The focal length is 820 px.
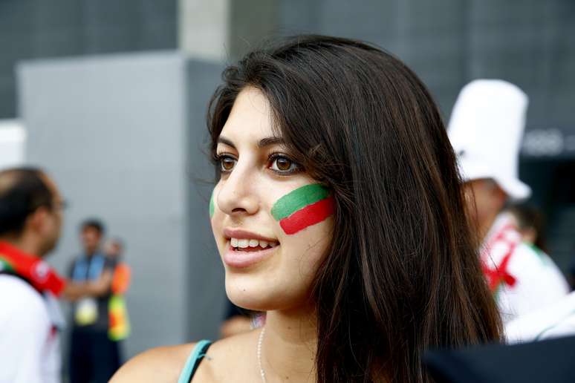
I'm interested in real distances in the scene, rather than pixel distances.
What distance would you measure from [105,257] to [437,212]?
237 inches

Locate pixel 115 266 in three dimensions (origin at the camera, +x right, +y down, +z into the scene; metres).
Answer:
(-1.57, 0.68, 7.47)

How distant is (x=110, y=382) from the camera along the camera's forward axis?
207 cm

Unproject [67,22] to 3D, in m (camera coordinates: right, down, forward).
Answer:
(-3.46, -2.65, 12.86)

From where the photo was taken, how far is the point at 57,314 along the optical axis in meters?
3.35

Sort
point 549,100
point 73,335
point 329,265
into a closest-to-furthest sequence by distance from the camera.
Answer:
point 329,265 → point 73,335 → point 549,100

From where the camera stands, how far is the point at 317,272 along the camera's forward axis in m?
1.84

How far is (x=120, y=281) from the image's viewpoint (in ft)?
24.4

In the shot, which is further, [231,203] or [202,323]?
[202,323]

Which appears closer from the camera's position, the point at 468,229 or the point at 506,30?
the point at 468,229

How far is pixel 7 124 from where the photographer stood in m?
12.4

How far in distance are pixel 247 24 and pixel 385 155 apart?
28.0 ft

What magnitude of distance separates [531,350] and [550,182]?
39.8 feet

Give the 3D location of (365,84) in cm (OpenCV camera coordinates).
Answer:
(18, -25, 189)

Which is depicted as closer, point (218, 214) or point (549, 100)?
point (218, 214)

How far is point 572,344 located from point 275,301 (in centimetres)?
112

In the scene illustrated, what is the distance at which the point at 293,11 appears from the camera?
1230 centimetres

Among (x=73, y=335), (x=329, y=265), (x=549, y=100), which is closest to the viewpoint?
(x=329, y=265)

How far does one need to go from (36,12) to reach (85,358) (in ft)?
24.9

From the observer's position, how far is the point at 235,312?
5.02m

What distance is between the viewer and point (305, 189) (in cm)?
187

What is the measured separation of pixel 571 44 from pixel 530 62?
1.96ft

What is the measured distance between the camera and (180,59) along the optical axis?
8.32 metres
